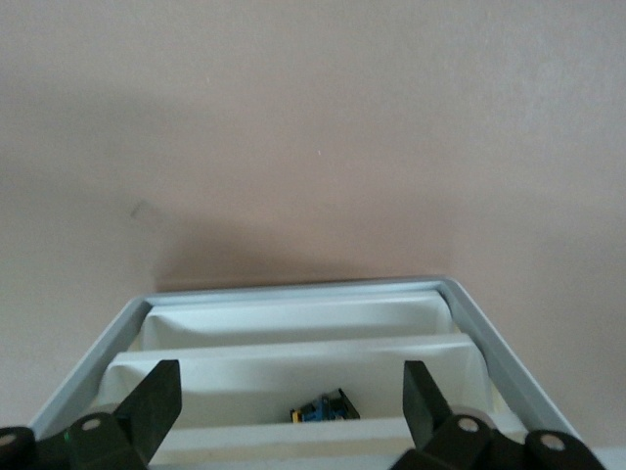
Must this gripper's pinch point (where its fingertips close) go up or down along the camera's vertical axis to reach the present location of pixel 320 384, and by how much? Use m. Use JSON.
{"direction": "down", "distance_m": 0.041}

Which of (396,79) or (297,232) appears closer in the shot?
(396,79)

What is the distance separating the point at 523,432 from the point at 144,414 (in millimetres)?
183

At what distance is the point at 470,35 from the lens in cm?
26.2

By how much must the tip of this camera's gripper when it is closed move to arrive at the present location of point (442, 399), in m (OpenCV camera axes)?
(0.051, -0.011, -0.044)

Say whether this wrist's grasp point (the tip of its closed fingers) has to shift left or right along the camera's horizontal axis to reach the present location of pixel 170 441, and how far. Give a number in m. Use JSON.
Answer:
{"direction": "left", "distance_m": 0.066}

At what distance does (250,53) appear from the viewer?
0.266 meters

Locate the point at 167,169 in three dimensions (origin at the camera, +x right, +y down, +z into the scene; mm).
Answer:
(-117, -55, 299)

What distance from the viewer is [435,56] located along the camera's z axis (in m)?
0.267

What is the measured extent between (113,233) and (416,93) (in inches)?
10.59

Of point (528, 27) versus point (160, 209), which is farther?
point (160, 209)

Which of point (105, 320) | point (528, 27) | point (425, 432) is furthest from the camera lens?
point (105, 320)

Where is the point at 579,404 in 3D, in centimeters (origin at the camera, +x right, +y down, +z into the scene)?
(27.7, 17.4, 39.5)

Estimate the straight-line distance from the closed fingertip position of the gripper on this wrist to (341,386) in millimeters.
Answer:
118

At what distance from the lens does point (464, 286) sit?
0.340 meters

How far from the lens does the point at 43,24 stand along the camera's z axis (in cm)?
26.0

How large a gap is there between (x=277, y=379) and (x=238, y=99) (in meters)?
0.204

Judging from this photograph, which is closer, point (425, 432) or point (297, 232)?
point (425, 432)

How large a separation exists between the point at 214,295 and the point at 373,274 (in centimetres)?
13.9

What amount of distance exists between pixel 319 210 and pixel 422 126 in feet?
0.335

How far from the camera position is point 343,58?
268mm

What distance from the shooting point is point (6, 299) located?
0.346 meters

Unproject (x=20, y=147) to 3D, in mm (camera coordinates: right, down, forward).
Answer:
(-230, -71, 292)

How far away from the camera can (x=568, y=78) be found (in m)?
0.272

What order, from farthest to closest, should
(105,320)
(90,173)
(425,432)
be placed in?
(105,320) → (90,173) → (425,432)

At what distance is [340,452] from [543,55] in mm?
292

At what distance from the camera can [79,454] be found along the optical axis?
0.091 metres
